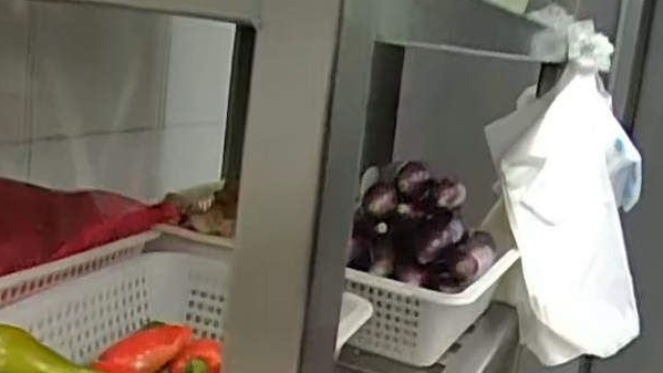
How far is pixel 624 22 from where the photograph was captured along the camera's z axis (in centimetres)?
162.2

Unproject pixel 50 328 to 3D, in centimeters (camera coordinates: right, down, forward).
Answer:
(-22.6, 11.4, 61.9)

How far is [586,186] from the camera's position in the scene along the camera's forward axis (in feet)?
3.203

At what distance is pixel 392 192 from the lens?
0.785 m

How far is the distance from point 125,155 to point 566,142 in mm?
660

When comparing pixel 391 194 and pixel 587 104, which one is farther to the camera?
pixel 587 104

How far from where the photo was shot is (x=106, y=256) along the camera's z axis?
2.448 feet

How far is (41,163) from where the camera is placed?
3.434ft

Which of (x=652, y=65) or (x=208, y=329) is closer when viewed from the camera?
(x=208, y=329)

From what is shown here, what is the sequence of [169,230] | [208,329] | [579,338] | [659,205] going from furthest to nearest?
[659,205] → [579,338] → [169,230] → [208,329]

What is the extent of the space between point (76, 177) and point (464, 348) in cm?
60.1

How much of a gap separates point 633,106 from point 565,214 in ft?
2.711

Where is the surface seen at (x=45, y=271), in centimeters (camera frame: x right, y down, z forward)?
(-24.8, 7.4, 66.8)

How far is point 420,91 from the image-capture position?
3.241 ft

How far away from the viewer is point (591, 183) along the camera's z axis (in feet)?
3.205

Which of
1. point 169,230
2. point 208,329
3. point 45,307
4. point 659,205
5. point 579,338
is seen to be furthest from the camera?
point 659,205

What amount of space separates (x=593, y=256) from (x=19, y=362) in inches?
28.28

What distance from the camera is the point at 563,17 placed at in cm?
99.1

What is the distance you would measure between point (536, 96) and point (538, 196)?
0.155m

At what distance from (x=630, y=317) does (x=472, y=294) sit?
326mm

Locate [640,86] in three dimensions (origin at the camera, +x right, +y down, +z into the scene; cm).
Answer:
(68.0, -21.9, 168.2)

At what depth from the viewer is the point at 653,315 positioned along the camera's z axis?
5.512 feet
